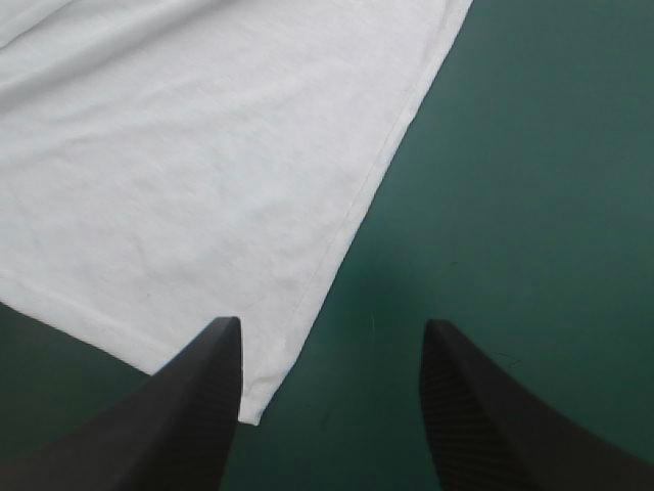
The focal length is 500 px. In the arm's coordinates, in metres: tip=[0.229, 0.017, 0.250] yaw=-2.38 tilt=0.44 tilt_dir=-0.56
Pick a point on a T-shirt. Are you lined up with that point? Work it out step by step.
T-shirt: pixel (195, 153)
Where the gripper would land: (359, 296)
Error right in the picture: about -0.099 m
Error up in the picture: about 0.082 m
Picture right, in the arm's axes = (cos(yaw), sin(yaw)) = (cos(-2.38), sin(-2.38)) = (-0.724, -0.690)
Picture up, in the arm's axes = (-sin(yaw), cos(yaw)) = (0.690, -0.724)
Move = error right * picture right + error up * picture up = -0.099 * (-0.724, -0.690) + 0.082 * (0.690, -0.724) = (0.128, 0.009) m
Goal = tip + move = (0.229, 0.017) + (0.128, 0.009) = (0.357, 0.026) m
Distance to move = sqrt(0.128^2 + 0.009^2) = 0.128 m
Lined up (within 0.02 m)? 0.128 >= 0.02, so no
